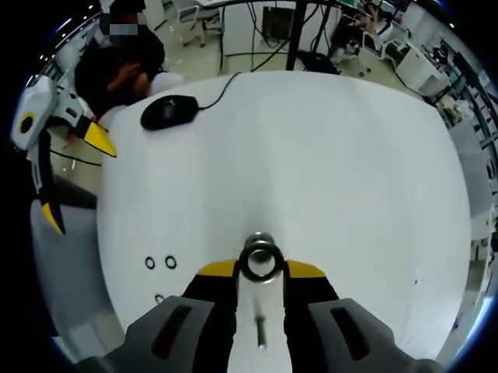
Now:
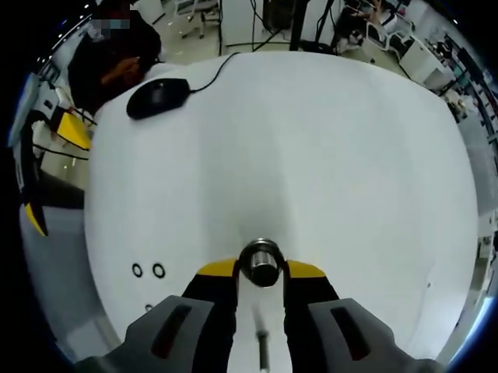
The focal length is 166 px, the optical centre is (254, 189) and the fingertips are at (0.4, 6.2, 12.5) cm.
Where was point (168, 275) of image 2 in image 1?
[179, 266]
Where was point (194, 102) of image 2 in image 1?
[201, 119]
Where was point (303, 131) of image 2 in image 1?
[294, 146]
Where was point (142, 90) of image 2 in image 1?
[154, 105]
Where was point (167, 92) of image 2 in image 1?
[177, 109]
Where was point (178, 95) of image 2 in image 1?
[188, 111]
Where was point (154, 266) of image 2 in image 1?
[166, 258]
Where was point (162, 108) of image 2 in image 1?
[172, 122]
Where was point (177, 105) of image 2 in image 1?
[186, 120]
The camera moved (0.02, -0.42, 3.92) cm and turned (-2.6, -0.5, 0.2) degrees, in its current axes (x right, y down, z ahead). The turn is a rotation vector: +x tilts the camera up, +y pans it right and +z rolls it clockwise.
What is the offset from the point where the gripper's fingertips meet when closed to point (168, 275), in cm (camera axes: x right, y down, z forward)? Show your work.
Match in image 1: (179, 266)
Lens distortion: too large to triangulate
Estimated depth ≈ 14.8 cm
Right of the camera ≈ -9.6 cm
Down from the camera ≈ 9.5 cm
From the fingertips = (right, down, depth) − fingertips = (-9.6, 9.5, 14.8) − (0.4, 6.2, 12.5) = (-10.0, 3.3, 2.3) cm
Between the fingers? no
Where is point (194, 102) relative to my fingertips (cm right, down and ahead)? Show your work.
Match in image 1: (201, 119)
Lens distortion: too large to triangulate
Estimated depth ≈ 19.0 cm
Right of the camera ≈ -8.1 cm
Down from the camera ≈ -11.7 cm
From the fingertips = (right, down, depth) − fingertips = (-8.1, -11.7, 19.0) − (0.4, 6.2, 12.5) = (-8.5, -17.9, 6.5) cm
Between the fingers? no
